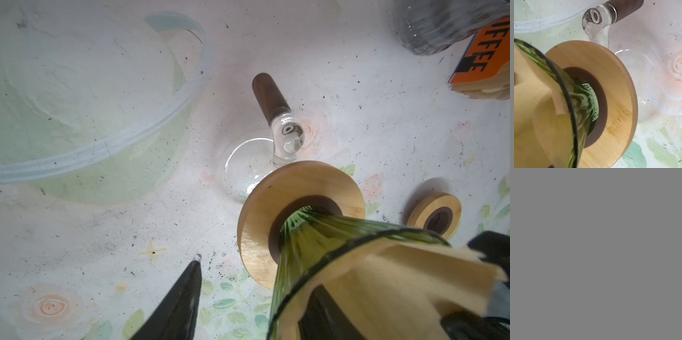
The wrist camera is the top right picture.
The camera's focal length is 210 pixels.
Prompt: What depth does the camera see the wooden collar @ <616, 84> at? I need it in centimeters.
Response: 15.6 centimeters

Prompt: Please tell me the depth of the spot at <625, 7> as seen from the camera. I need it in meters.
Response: 0.201 meters

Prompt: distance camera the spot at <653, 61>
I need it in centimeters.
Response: 26.2 centimeters

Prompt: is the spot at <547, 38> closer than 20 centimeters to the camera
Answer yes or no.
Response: no

